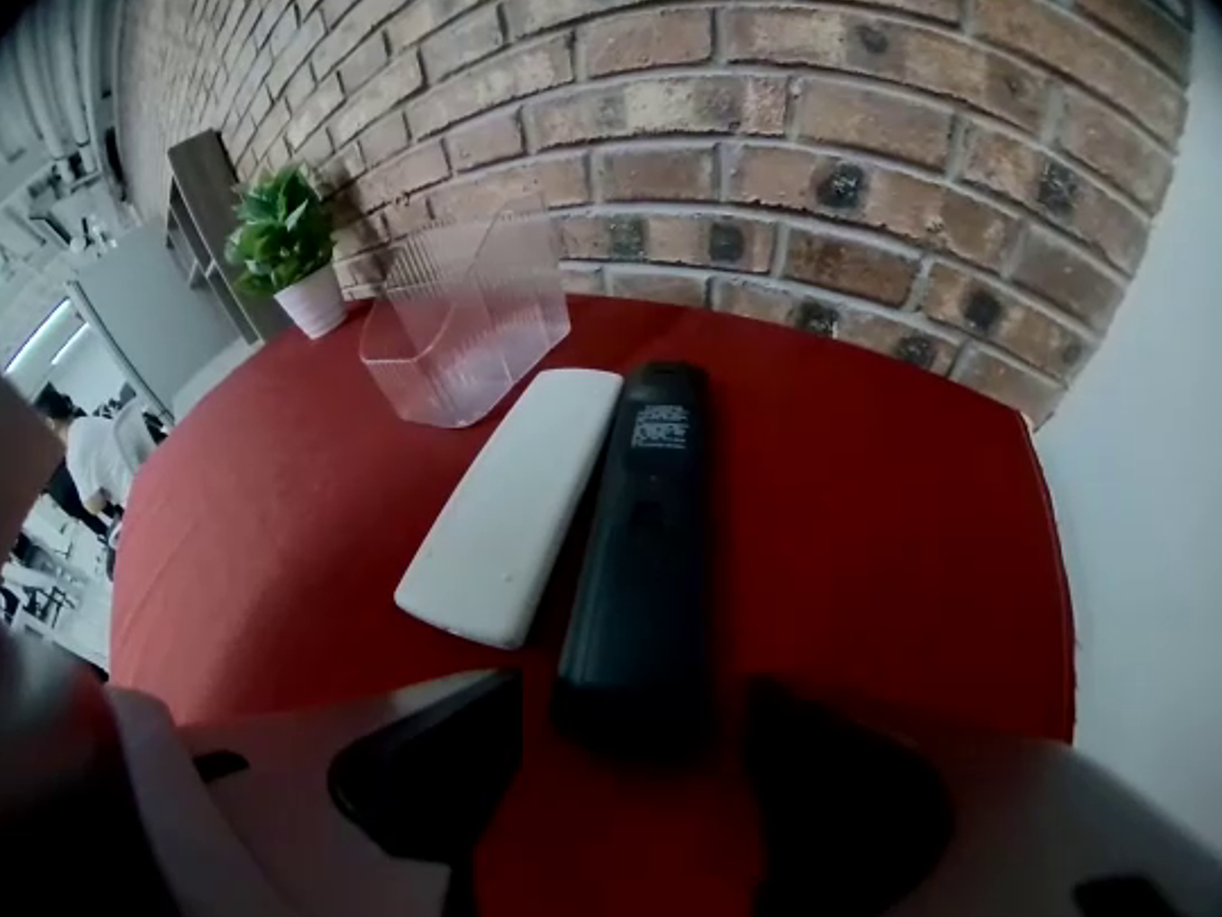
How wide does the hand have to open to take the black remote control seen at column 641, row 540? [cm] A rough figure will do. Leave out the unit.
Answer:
5
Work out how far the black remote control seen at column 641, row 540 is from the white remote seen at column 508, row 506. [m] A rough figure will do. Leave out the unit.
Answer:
0.06
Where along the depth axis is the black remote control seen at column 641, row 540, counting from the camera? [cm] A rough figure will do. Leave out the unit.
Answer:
13
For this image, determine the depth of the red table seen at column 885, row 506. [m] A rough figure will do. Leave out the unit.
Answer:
0.15
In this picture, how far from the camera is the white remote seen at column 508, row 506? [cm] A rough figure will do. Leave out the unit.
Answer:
15
